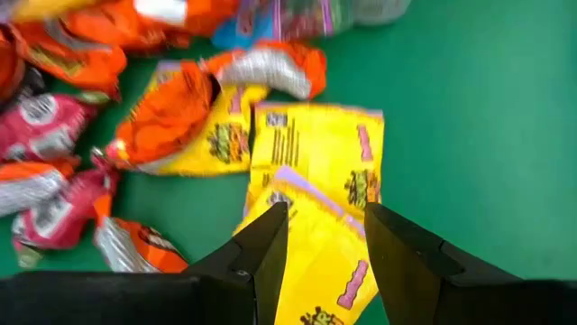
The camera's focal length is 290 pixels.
Which one's nearer, point (416, 171) or the orange foil sweet @ (167, 114)? Answer: The orange foil sweet @ (167, 114), I think.
What depth would a depth sensor at the camera report for point (169, 63)? Use centimetres. Answer: Somewhere near 18.9 cm.
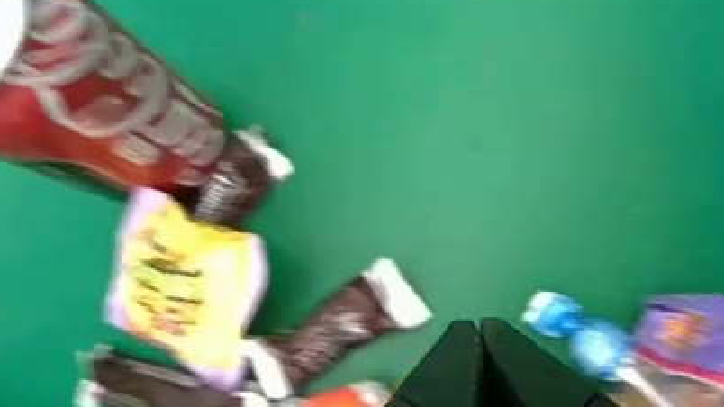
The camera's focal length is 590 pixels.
Which one's nearer, the can @ (26, 40) or the yellow packet @ (182, 280)? Answer: The can, I think.
What depth would a depth sensor at the camera report for point (274, 51)? Use centimetres. Answer: Somewhere near 29.9 cm.
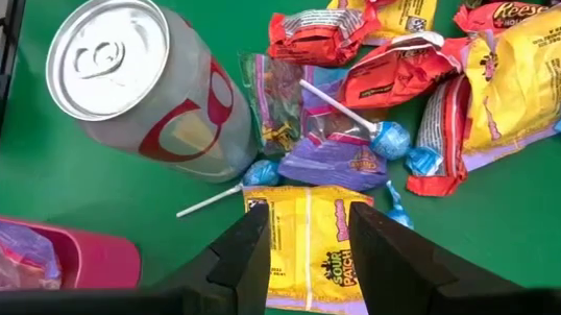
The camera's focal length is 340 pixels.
What depth would a depth sensor at the camera report for point (260, 305)? Use centimetres. Answer: Somewhere near 8.4 cm.
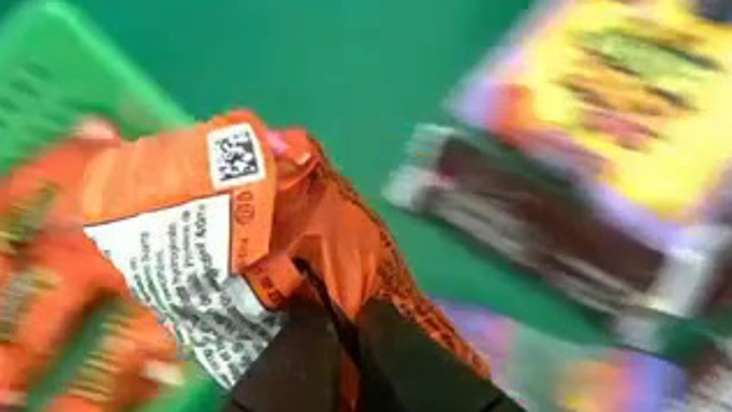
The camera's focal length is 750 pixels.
What depth would a depth sensor at the camera report for the orange-wrapped candy @ (230, 239)? Use centimetres. Answer: Somewhere near 9.4 cm.
